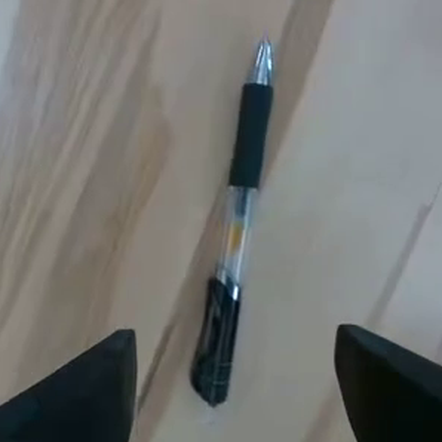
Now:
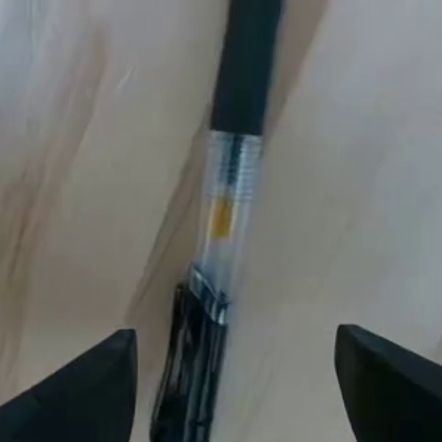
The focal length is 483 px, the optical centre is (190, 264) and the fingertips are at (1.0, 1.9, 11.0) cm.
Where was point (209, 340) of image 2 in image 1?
[230, 310]
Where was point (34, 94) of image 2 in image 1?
[127, 164]
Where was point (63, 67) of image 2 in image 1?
[144, 148]
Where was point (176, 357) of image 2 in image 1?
[208, 325]
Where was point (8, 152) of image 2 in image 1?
[108, 198]
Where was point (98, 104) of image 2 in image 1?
[164, 170]
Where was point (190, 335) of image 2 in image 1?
[219, 310]
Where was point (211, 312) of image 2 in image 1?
[231, 292]
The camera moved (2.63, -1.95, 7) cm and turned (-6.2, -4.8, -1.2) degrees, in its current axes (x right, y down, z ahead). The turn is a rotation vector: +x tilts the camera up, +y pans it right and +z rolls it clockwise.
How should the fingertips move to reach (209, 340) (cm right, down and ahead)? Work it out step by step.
Same point in image 1: (230, 310)
Lens distortion: small
With the camera's turn undone = (230, 310) rotated by (6.2, 4.8, 1.2) degrees = (270, 259)
Parallax in y = 259 - 340 = -81 px
Pixels from centre = 259 - 264 = -5 px
Depth = (focal length * move down - pixels from centre * move ahead) / parallax = (483 * (-1.95) - (-5) * 7) / (-81) = (-941.85 - (-35)) / (-81) = -906.85 / (-81) = 11.2 cm
Right of the camera = (x - centre x) * depth / focal length = (209 - 190) * 11.2 / 483 = 0.4 cm
Down from the camera = (y - centre y) * depth / focal length = (340 - 264) * 11.2 / 483 = 1.8 cm
Offset = (right, down, depth) - fingertips = (0.4, 1.8, 11.2) - (1.0, 1.9, 11.0) = (-0.6, -0.1, 0.2) cm
Would the fingertips close on that exact spot? yes
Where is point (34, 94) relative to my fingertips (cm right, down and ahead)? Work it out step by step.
Same point in image 1: (127, 164)
Lens distortion: small
With the camera's turn undone = (127, 164) rotated by (6.2, 4.8, 1.2) degrees = (169, 108)
Parallax in x = 169 - 34 = 135 px
Pixels from centre = 169 - 190 = -21 px
Depth = (focal length * move right - pixels from centre * move ahead) / parallax = (483 * 2.63 - (-21) * 7) / 135 = (1270.29 - (-147)) / 135 = 1417.29 / 135 = 10.5 cm
Right of the camera = (x - centre x) * depth / focal length = (34 - 190) * 10.5 / 483 = -3.4 cm
Down from the camera = (y - centre y) * depth / focal length = (94 - 264) * 10.5 / 483 = -3.7 cm
Offset = (right, down, depth) - fingertips = (-3.4, -3.7, 10.5) - (1.0, 1.9, 11.0) = (-4.4, -5.6, -0.5) cm
Would the fingertips close on that exact spot? no
